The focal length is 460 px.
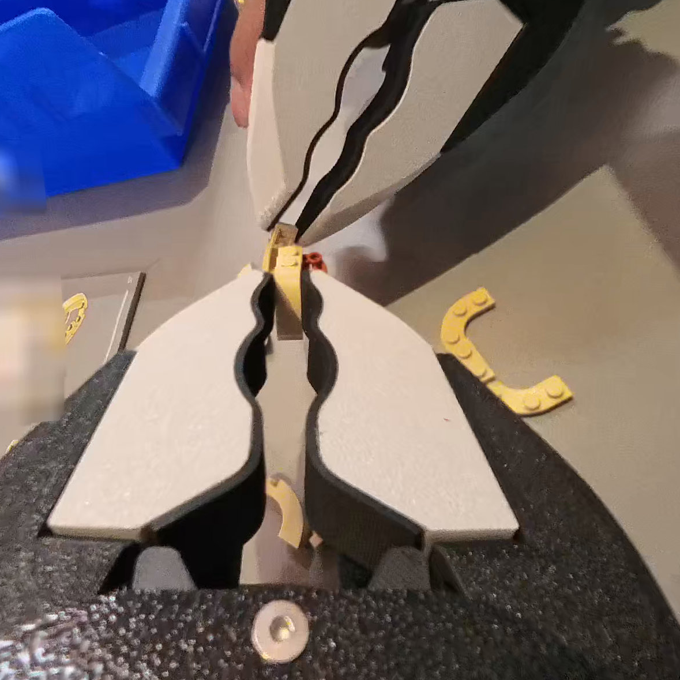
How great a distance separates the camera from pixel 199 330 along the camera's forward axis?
0.319 ft

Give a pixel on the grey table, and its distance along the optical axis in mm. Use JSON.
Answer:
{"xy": [632, 420], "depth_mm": 152}

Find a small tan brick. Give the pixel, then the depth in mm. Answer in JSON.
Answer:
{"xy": [281, 237], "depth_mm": 158}

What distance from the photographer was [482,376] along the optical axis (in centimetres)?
16.3

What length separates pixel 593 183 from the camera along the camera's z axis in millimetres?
188

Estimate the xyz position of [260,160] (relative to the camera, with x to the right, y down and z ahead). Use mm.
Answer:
(-26, -56, 139)

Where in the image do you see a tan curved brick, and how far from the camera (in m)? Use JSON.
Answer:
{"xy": [290, 288], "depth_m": 0.134}

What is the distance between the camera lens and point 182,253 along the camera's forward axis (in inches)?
9.18

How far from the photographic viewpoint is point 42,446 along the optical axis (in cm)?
7.0

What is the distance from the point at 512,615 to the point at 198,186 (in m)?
0.25

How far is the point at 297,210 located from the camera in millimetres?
221

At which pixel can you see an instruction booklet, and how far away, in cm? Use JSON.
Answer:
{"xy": [100, 318], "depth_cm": 22.6}

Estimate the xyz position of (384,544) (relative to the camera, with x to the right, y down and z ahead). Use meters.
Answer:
(0.006, 0.028, 0.069)

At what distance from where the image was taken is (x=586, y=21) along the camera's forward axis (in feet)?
0.73

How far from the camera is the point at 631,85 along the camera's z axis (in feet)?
0.66

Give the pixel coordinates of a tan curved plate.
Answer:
(477,354)
